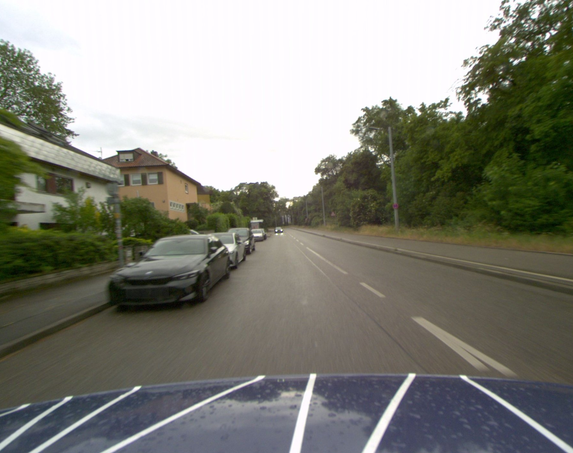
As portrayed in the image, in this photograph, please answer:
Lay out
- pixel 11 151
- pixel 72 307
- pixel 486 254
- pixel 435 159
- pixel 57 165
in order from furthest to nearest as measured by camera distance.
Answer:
pixel 435 159 > pixel 57 165 > pixel 486 254 > pixel 11 151 > pixel 72 307

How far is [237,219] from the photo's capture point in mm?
45516

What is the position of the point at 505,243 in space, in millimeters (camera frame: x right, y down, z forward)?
(8673, 680, 10698)

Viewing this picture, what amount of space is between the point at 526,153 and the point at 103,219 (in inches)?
987

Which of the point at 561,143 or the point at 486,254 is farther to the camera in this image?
the point at 561,143

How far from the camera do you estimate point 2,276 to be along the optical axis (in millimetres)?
7585

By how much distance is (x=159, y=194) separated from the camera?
33065 millimetres

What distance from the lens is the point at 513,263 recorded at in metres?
8.38

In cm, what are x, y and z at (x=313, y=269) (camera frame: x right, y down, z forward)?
(109, 163, 1105)

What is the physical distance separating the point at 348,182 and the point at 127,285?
44876mm

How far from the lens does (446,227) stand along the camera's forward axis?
18.7m

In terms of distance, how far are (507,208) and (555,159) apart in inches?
207

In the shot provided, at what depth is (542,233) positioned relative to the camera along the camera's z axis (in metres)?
11.5

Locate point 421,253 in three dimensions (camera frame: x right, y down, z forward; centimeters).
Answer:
(615, 120, 1265)

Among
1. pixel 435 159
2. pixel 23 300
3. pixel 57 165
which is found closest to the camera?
pixel 23 300

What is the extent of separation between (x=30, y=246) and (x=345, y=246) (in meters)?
16.0

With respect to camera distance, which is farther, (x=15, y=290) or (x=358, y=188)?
(x=358, y=188)

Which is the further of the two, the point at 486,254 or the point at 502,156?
the point at 502,156

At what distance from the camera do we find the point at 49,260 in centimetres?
905

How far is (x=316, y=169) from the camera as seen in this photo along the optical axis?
79123 mm

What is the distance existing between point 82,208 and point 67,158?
3.39 metres

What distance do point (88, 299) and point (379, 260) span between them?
9.94 meters

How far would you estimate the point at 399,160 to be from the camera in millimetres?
35279
